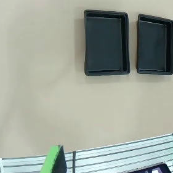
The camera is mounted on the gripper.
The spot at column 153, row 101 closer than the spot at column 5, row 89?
no

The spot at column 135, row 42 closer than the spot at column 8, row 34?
no

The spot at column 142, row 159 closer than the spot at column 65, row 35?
no

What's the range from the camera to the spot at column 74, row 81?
around 644 millimeters

